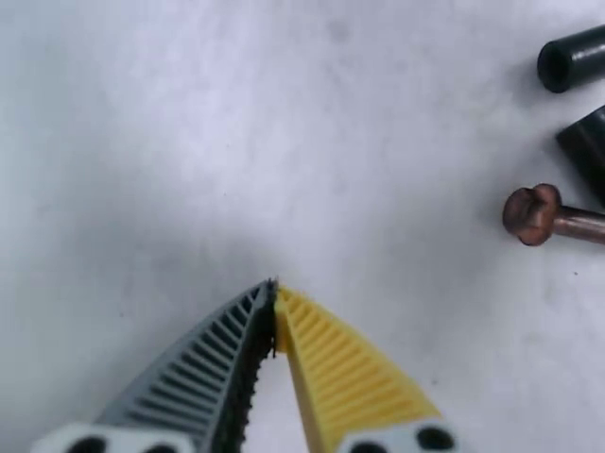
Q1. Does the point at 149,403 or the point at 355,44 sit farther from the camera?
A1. the point at 355,44

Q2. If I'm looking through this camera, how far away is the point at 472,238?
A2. ~14.6 cm

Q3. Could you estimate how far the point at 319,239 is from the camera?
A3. ~14.6 cm

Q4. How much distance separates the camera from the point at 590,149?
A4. ~14.0 cm

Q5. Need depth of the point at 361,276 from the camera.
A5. ~14.4 cm

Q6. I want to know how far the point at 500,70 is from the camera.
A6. ~15.5 cm

